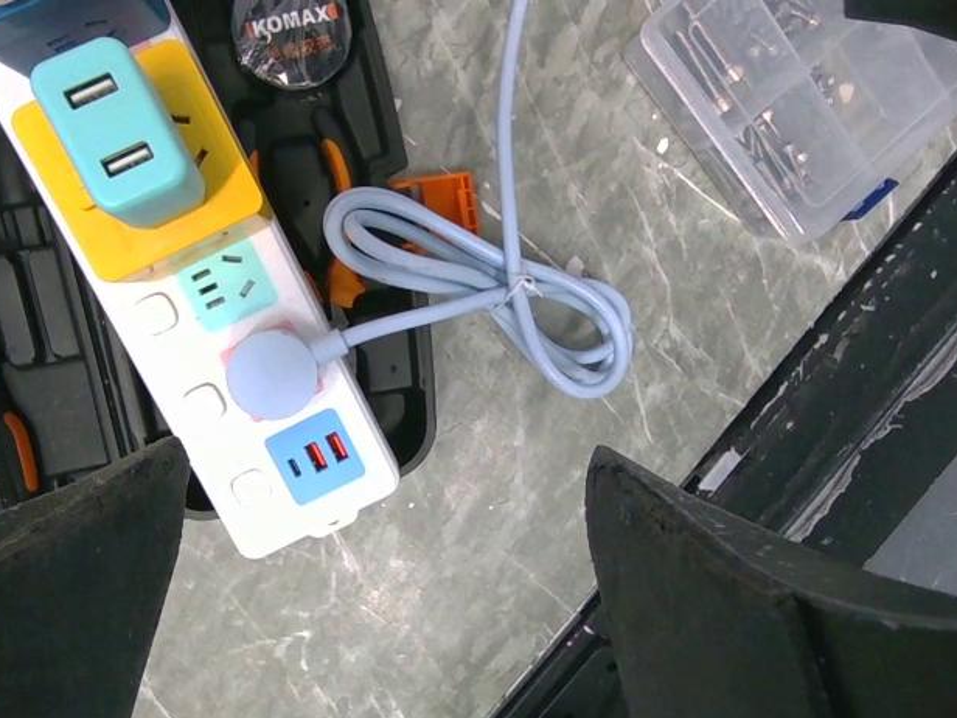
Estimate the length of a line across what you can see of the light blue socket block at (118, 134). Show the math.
True size ≈ 2.6 cm
Endpoints: (72, 160), (165, 109)
Size in pixels = √((165 - 72)² + (160 - 109)²) = 106 px
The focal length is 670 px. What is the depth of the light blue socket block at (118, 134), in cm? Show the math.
Depth = focal length · true size / size in pixels = 670 · 2.6 / 106 = 16.4 cm
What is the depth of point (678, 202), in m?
0.36
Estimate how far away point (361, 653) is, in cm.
37.9
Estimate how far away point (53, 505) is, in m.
0.10
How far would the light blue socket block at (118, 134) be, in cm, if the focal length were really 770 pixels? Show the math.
Depth = focal length · true size / size in pixels = 770 · 2.6 / 106 = 18.9 cm
